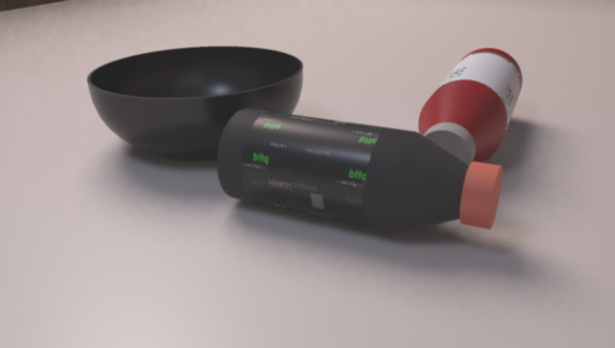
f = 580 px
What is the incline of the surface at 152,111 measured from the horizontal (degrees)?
86
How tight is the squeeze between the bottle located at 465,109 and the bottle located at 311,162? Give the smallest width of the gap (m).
0.013
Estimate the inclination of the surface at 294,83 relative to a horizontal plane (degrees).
88
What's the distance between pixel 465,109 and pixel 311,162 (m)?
0.106
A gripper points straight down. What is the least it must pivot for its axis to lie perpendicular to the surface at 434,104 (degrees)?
47
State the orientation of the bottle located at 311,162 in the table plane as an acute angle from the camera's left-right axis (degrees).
26
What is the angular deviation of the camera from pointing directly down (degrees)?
66
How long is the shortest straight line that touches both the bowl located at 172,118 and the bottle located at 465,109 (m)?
0.081
